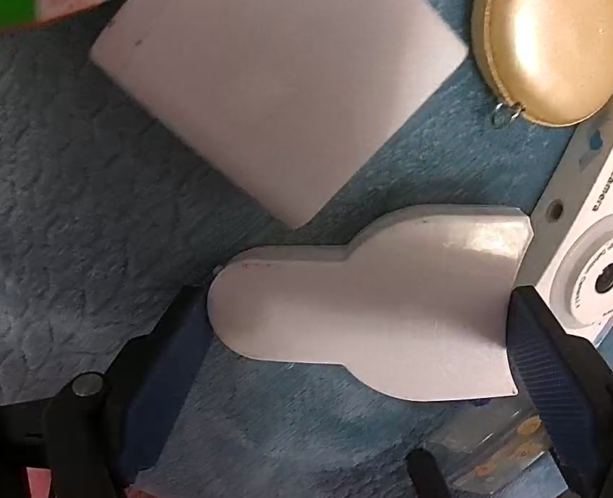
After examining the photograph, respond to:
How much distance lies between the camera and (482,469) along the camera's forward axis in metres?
0.162

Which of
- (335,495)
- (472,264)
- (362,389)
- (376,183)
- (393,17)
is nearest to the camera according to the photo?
(393,17)

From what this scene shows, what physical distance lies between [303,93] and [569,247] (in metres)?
0.104

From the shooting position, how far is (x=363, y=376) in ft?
0.421

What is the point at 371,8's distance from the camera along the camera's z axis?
0.080 metres

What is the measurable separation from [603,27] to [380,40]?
0.077m

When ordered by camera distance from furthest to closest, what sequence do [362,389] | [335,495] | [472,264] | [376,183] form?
1. [335,495]
2. [362,389]
3. [376,183]
4. [472,264]

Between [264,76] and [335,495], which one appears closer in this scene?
[264,76]

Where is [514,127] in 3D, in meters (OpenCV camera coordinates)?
(0.067, -0.038, 0.130)

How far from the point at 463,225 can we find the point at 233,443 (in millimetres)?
136

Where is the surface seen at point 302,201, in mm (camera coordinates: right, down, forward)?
(-1, -11, 99)

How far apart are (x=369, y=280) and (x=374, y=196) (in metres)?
0.031

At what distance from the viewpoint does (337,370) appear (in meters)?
0.166

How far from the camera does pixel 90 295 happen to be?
136 millimetres

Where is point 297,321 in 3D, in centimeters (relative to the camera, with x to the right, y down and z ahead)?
(-0.3, 2.0, 12.4)

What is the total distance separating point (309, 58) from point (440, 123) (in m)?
0.058

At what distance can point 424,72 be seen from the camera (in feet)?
0.287

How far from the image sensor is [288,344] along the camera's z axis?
12.7 cm

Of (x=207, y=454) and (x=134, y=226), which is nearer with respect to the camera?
(x=134, y=226)

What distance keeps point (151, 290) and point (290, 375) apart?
60 millimetres

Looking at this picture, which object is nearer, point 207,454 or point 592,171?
point 592,171

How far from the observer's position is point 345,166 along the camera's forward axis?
96 millimetres

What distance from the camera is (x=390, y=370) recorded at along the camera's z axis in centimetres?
12.6
